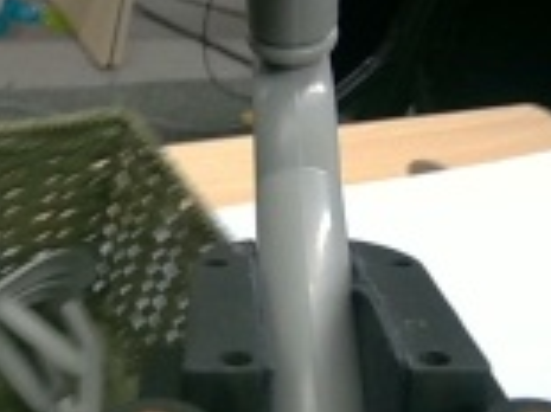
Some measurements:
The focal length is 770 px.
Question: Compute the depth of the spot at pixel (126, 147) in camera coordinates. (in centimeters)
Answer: 34.9 centimeters

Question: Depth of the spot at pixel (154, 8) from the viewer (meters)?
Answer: 2.167 meters

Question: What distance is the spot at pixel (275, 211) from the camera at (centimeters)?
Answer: 11.6 centimeters

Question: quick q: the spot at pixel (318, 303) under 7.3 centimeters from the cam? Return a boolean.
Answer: false

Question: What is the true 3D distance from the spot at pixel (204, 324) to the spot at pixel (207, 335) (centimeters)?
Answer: 0.2 centimeters

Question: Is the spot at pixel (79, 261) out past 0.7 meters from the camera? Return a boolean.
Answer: false

